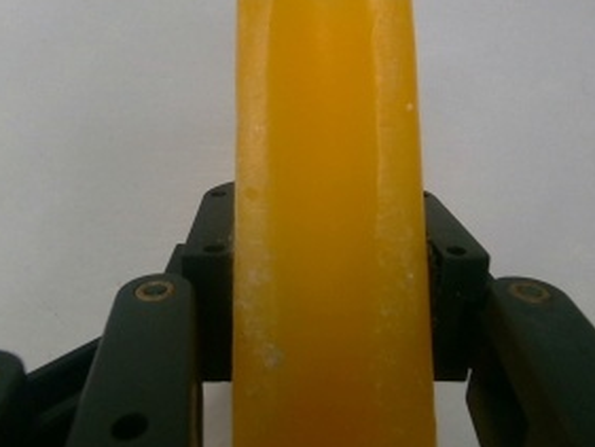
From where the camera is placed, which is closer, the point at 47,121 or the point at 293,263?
the point at 293,263

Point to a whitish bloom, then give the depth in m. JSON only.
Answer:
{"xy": [272, 356], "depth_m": 0.064}

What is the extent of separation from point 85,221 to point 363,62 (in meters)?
0.101

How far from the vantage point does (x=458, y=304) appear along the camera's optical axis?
77mm

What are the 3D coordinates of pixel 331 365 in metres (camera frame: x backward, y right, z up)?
(-0.064, 0.005, -0.020)

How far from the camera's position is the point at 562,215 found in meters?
0.142

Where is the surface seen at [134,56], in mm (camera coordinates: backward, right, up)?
(-144, -51, 53)

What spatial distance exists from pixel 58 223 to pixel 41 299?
0.023 m

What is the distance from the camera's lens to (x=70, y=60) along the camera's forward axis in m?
0.143

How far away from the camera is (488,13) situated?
5.94 inches

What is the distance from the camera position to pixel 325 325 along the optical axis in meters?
0.065

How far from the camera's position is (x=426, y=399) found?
6.4 cm

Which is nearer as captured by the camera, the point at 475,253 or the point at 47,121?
the point at 475,253

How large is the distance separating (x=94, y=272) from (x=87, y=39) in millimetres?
74

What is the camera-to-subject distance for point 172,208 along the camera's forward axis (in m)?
0.138

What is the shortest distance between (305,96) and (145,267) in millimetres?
86

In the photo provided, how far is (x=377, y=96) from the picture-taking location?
0.230 ft

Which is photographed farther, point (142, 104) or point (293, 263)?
point (142, 104)
